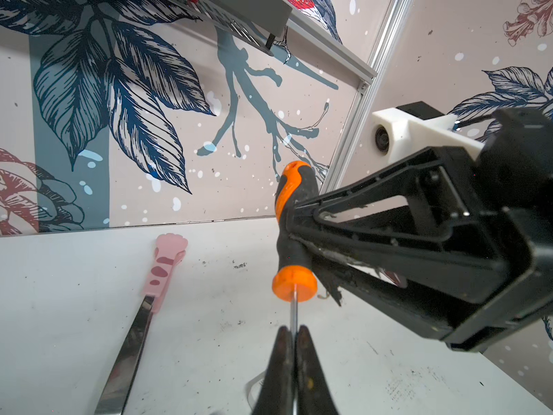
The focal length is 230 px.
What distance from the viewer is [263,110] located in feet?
1.740

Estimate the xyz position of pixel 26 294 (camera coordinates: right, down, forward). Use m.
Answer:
(-0.281, 0.091, 0.284)

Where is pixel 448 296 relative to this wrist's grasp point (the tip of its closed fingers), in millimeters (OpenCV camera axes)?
(73, -11, 7)

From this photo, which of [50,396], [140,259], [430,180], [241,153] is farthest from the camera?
[241,153]

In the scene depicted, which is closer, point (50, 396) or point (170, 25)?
point (50, 396)

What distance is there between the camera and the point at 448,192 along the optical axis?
0.301 feet

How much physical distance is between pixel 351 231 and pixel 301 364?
0.049m

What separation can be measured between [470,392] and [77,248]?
0.618 metres

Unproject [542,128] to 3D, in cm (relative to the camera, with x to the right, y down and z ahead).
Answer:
(9.7, -2.7, 7.7)

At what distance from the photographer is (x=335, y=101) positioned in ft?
2.073

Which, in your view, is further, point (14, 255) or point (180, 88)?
point (180, 88)

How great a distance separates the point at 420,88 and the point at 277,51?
362 millimetres

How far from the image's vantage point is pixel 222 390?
0.832ft

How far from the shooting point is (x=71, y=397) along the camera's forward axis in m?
0.219

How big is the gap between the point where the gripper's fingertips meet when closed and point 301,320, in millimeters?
297

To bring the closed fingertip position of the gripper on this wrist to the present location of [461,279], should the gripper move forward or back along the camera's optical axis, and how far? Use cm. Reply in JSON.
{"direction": "back", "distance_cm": 1.9}

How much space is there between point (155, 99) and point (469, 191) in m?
0.461

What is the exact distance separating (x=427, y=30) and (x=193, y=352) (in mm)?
762

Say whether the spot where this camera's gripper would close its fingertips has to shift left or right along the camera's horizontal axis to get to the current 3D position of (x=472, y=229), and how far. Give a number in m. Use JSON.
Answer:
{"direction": "right", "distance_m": 0.063}

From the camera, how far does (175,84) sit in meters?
0.416

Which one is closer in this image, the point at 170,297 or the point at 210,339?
the point at 210,339

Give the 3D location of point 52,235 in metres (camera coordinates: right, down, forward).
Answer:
(-0.327, 0.038, 0.366)

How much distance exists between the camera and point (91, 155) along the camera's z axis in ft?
1.295

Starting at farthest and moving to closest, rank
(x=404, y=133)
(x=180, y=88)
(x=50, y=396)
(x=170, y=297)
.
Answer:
(x=180, y=88) > (x=170, y=297) > (x=50, y=396) > (x=404, y=133)

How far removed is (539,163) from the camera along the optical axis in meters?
0.068

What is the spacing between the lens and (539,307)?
0.076 m
